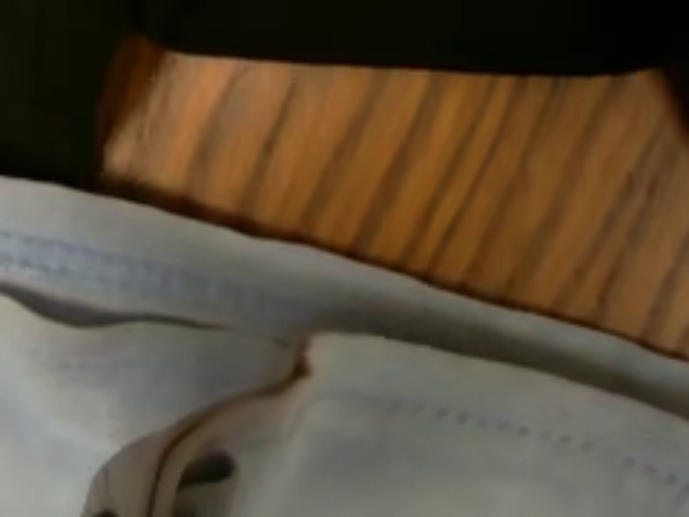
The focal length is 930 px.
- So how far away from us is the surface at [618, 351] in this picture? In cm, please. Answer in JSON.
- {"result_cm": 15.4}
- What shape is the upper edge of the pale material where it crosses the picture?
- It is a gently curved line that slopes down from left to right.
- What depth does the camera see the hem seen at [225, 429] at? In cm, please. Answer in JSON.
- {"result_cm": 15.6}
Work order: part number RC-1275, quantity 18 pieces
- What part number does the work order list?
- RC-1275
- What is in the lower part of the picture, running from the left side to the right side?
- Pale grey fabric with stitching
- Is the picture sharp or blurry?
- Somewhat blurry
